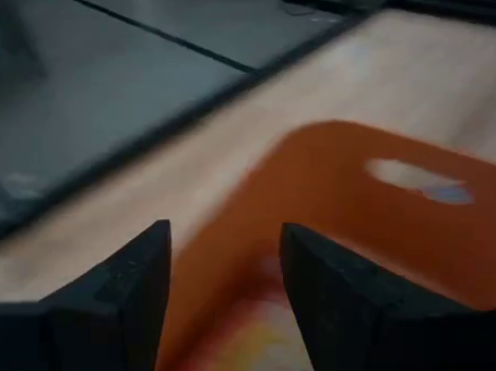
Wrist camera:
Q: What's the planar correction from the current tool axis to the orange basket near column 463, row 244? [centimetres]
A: About 17.9 cm right and 7.5 cm down.
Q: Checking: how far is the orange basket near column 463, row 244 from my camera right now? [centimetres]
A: 25.0 cm.
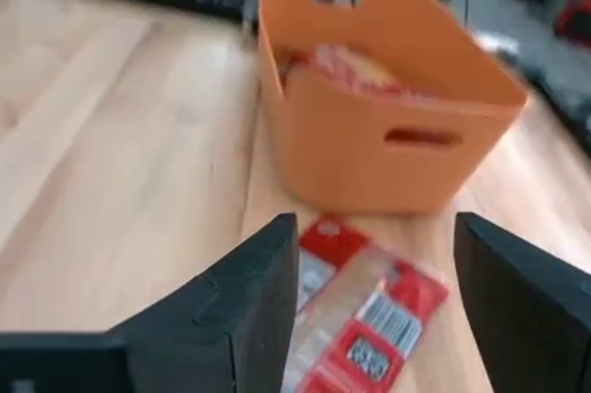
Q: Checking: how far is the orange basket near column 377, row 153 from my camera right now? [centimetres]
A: 33.3 cm.
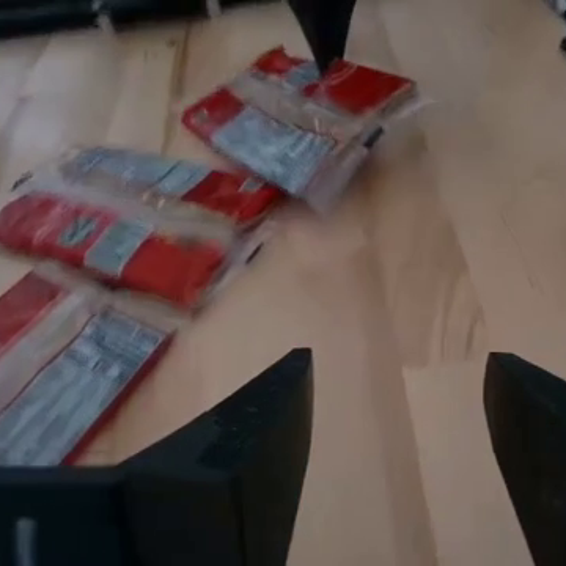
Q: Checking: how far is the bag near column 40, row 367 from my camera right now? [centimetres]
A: 24.2 cm.
